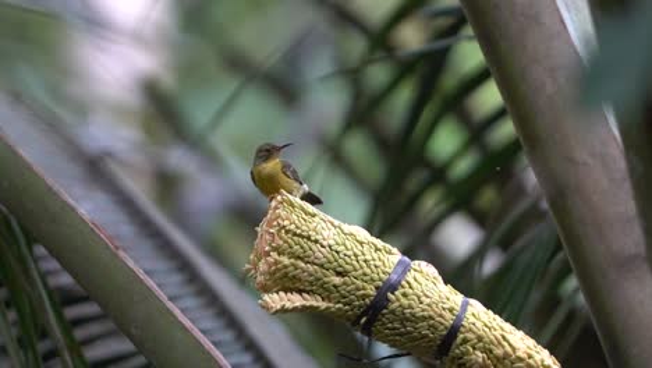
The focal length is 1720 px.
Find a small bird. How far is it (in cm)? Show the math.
Location: (279, 174)
Edge pixels: (255, 155), (319, 204)
Size in pixels = √((319 - 255)² + (204 - 155)²) = 81 px
Real size ≈ 9.9 cm
Distance = focal length · real size / size in pixels = 1720 · 9.9 / 81 = 210.2 cm
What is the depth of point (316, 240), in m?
1.552
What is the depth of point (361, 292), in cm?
155.3
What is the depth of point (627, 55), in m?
1.020
